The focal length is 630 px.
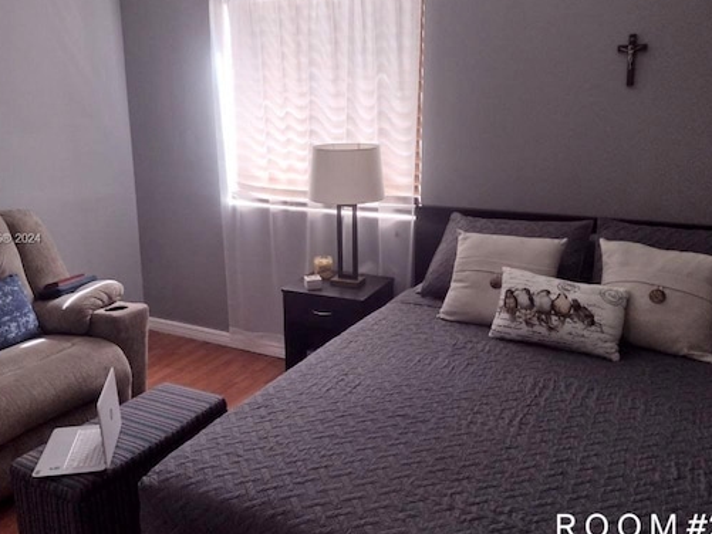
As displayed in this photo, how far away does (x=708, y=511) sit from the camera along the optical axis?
4.66ft

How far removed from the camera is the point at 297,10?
3.17m

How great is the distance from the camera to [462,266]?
257 centimetres

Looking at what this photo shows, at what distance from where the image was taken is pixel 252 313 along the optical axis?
12.3 ft

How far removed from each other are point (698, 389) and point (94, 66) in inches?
135

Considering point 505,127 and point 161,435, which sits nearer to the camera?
point 161,435

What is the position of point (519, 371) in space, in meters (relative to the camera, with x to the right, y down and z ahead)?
(0.53, 0.34, 2.08)

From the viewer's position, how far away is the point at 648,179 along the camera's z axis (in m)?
2.68

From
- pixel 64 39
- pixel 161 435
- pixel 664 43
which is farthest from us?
pixel 64 39

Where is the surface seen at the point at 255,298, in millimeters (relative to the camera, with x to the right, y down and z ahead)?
(-604, 190, 3723)

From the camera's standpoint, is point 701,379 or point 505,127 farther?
point 505,127

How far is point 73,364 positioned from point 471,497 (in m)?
1.83

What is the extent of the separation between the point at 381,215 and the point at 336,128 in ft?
1.67

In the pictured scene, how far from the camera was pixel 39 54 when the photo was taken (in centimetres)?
328

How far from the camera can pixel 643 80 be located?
8.54 ft

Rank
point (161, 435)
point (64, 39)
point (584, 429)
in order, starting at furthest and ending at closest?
point (64, 39), point (161, 435), point (584, 429)

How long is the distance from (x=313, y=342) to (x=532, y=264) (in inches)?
48.5

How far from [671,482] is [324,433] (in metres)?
0.84

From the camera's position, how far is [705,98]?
2529mm

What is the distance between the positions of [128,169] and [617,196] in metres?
2.84

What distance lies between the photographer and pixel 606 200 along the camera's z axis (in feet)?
9.10

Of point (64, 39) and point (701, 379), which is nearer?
point (701, 379)

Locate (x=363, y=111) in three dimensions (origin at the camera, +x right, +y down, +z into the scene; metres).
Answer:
(0.03, -0.79, 3.15)
